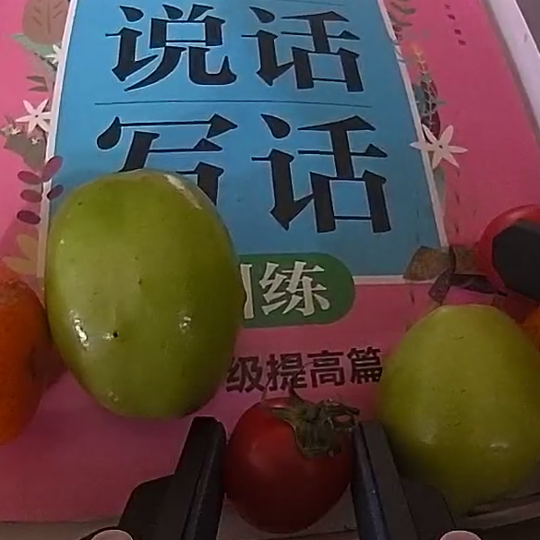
If you edit the photo so the red tomato at pixel (285, 464) and the big green fruit at pixel (138, 293) trade places, would the big green fruit at pixel (138, 293) then be on the right or left of the red tomato at pixel (285, 464)?
Right
Would the left-right distance between the red tomato at pixel (285, 464) and the big green fruit at pixel (138, 293) start shrinking if the red tomato at pixel (285, 464) rolled toward the right of the picture?
No
